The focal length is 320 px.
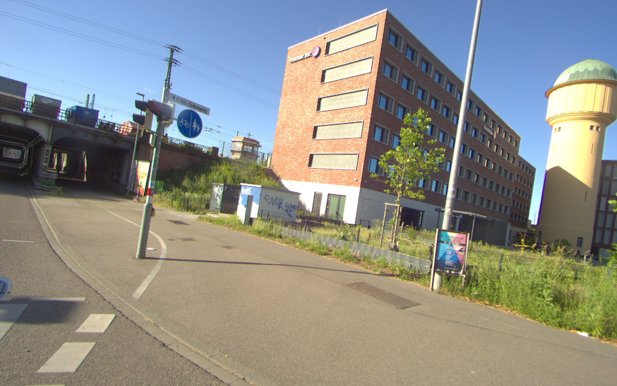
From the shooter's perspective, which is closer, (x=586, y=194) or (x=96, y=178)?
(x=96, y=178)

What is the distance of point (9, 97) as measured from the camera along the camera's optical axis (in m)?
24.7

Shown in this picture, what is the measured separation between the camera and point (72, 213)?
12572 mm

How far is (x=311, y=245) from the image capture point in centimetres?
1027

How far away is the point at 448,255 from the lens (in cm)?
667

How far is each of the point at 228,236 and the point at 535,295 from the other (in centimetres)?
854

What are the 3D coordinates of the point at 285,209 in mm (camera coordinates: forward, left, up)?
(18397, 1396, -453)

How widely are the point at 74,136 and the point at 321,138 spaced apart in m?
22.8

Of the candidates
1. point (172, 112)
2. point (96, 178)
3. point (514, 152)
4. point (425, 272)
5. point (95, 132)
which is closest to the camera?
point (172, 112)

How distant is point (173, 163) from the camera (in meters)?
33.3

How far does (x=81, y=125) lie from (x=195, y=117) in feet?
91.1

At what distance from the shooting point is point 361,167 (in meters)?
29.5

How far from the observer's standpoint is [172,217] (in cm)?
1566

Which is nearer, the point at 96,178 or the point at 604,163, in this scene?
the point at 96,178

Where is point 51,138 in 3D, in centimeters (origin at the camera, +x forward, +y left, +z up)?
(2696, 2198, 517)

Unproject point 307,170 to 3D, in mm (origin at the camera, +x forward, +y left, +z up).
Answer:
(35069, 299, 3280)

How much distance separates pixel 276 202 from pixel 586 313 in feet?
46.8

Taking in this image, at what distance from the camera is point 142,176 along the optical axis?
2615 centimetres

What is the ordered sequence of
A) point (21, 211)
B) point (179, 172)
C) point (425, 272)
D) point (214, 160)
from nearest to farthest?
point (425, 272) → point (21, 211) → point (179, 172) → point (214, 160)

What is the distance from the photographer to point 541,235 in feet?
210

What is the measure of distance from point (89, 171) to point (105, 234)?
47631 millimetres

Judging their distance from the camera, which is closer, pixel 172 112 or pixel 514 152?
pixel 172 112

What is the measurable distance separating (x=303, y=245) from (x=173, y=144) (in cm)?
2787
